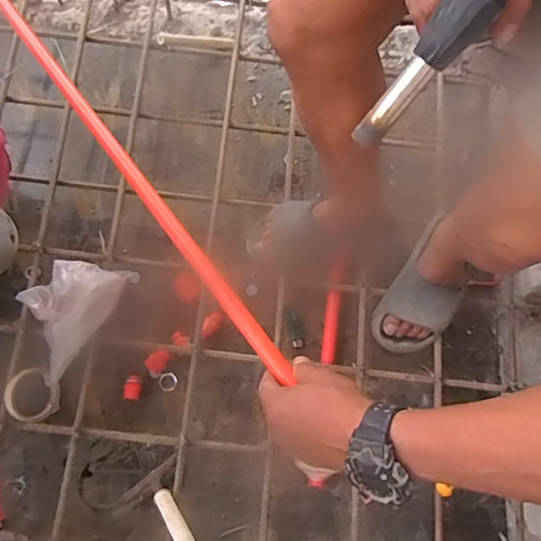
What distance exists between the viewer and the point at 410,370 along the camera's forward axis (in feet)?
3.202

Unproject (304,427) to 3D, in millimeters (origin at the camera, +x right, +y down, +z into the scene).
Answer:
(28, 132, 426)

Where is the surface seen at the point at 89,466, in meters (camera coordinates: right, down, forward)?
(-0.312, 0.338, 0.864)

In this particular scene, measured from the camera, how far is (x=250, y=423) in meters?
0.910

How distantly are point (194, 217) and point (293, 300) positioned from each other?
0.257 metres

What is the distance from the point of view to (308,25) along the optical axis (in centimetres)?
48.2

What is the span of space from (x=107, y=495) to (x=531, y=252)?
75.7 centimetres

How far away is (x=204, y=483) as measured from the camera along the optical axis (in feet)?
2.870

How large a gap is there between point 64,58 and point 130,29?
17.4cm

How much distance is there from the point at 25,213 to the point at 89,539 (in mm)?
613

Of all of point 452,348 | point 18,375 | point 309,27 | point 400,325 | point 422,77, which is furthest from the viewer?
point 452,348

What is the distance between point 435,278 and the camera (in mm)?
880

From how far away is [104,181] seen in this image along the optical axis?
1.006m

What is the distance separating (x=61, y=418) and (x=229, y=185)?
1.767ft

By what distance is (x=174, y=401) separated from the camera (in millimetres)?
914

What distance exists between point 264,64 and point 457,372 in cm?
76.8

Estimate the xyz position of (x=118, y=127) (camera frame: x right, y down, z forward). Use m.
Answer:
(-0.318, -0.299, 1.067)

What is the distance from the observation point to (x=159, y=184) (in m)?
1.014

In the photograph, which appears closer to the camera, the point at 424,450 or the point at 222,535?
the point at 424,450

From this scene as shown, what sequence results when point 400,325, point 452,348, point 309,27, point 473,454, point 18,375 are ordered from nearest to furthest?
point 473,454, point 309,27, point 18,375, point 400,325, point 452,348

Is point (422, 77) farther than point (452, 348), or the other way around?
point (452, 348)

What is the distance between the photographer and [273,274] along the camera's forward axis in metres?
0.990

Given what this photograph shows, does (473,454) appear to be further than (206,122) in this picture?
No
